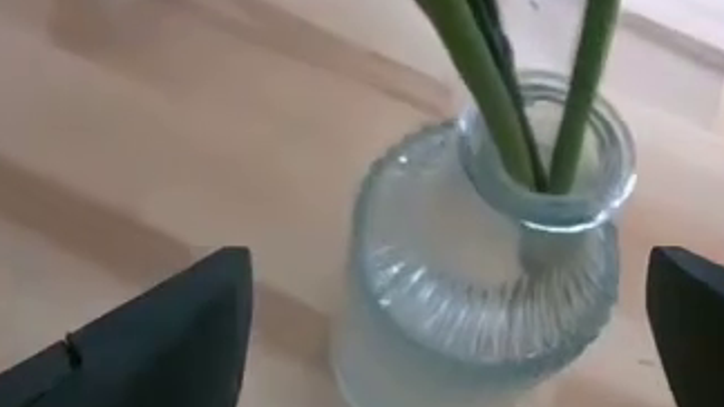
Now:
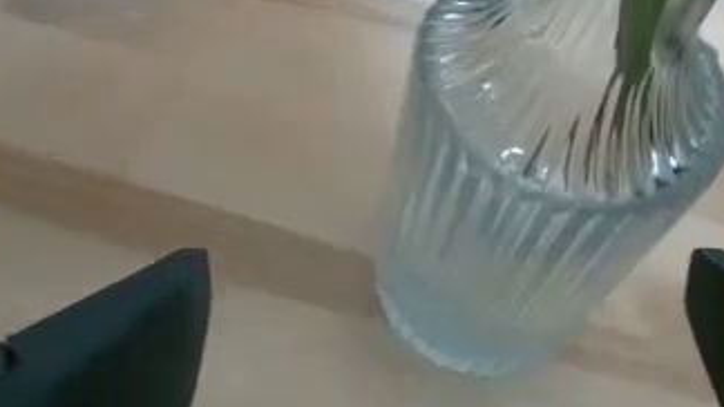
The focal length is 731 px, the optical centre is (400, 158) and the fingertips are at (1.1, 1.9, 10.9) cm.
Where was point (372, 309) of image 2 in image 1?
[325, 366]
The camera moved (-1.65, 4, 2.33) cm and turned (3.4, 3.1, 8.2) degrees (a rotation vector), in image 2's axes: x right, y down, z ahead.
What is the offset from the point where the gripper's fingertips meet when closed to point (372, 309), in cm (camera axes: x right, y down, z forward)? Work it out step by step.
Match in image 1: (325, 366)
Lens distortion: small
Without the rotation = (325, 366) rotated by (-3.4, -3.1, -8.2) degrees = (318, 427)
Disparity in y = 427 − 309 = 118 px
Pixels from centre = 427 − 158 = 269 px
Depth = (focal length × move down − pixels from centre × move ahead) ÷ disparity = (731 × 4 − 269 × 2.33) ÷ 118 = (2924 − 626.77) ÷ 118 = 2297.23 ÷ 118 = 19.5 cm
Right of the camera = (x − centre x) × depth ÷ focal length = (372 − 400) × 19.5 ÷ 731 = -0.7 cm
Down from the camera = (y − centre y) × depth ÷ focal length = (309 − 158) × 19.5 ÷ 731 = 4.0 cm
Offset = (right, down, depth) − fingertips = (-0.7, 4.0, 19.5) − (1.1, 1.9, 10.9) = (-1.8, 2.1, 8.6) cm
Between the fingers? no
